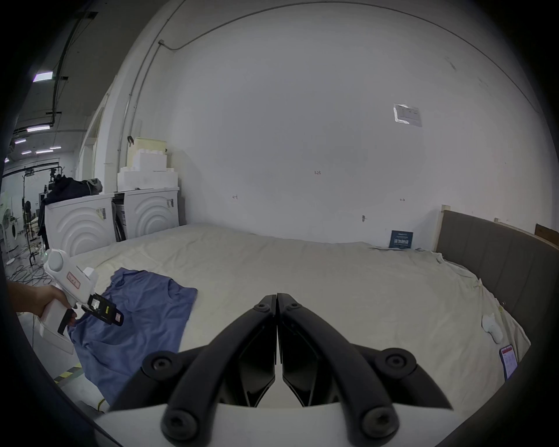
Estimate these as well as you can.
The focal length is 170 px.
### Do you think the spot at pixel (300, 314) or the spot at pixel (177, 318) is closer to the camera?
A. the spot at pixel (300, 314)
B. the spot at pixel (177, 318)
A

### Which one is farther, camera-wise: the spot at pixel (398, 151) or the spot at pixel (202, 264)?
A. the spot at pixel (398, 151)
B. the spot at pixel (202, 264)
A

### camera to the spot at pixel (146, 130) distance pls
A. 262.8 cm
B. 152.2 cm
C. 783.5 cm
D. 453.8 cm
B

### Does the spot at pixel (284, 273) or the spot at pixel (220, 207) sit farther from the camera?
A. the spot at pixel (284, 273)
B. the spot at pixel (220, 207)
B

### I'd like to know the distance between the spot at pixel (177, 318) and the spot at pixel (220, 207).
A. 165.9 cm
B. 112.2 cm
B

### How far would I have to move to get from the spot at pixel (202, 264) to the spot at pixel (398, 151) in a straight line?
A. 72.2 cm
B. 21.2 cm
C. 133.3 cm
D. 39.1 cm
C

